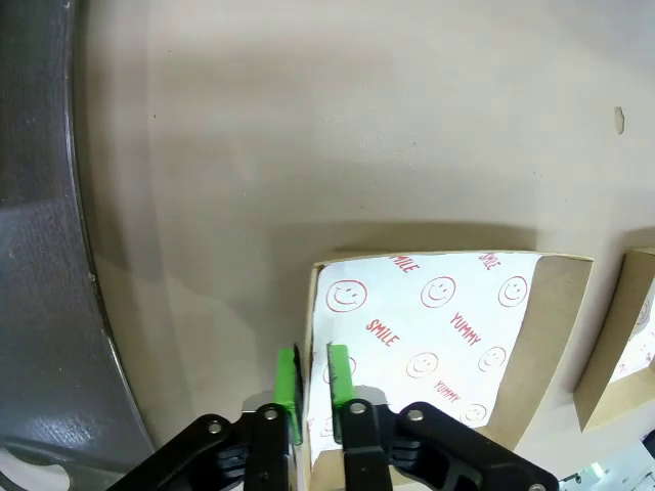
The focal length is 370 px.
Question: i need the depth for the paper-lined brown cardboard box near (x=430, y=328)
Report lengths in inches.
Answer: 6.7

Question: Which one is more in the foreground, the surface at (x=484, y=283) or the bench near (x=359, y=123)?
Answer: bench near (x=359, y=123)

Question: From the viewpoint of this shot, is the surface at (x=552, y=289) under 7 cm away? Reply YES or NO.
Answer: NO.

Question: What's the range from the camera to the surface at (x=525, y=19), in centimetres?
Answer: 12.7

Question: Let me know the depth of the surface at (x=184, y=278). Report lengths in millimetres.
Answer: 153

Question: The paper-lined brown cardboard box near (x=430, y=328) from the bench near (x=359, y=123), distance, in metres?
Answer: 0.100

